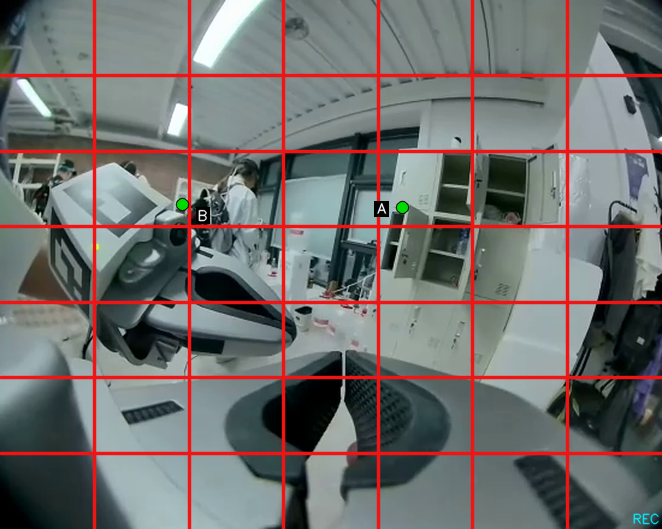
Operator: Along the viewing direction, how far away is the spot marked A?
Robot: Roughly 1.20 m
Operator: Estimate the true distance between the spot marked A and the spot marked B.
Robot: Roughly 4.84 m
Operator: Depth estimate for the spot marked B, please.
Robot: Roughly 3.61 m
